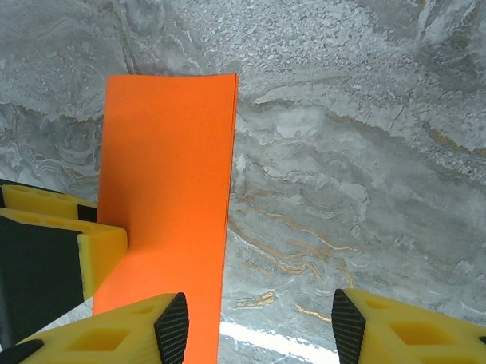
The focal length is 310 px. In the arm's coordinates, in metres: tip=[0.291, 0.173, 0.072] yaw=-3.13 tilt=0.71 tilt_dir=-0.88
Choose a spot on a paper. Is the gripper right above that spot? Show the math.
Paper: pixel (168, 180)
Where the gripper would land: (319, 272)
Gap right in the image ≈ -0.086 m
Gap up in the image ≈ 0.049 m
Image right, in the arm's axes = (cos(yaw), sin(yaw)) = (cos(-3.13), sin(-3.13)) = (-1.000, -0.012)
Image up, in the arm's axes = (-sin(yaw), cos(yaw)) = (0.012, -1.000)
Move = gap right × image right + gap up × image up = -0.086 × (-1.000, -0.012) + 0.049 × (0.012, -1.000) = (0.087, -0.048) m
Target = tip + move = (0.291, 0.173) + (0.087, -0.048) = (0.378, 0.125) m
Distance to move = √(0.087² + (-0.048)²) = 0.099 m
Lined up (within 0.02 m)? 0.099 ≥ 0.02, so no
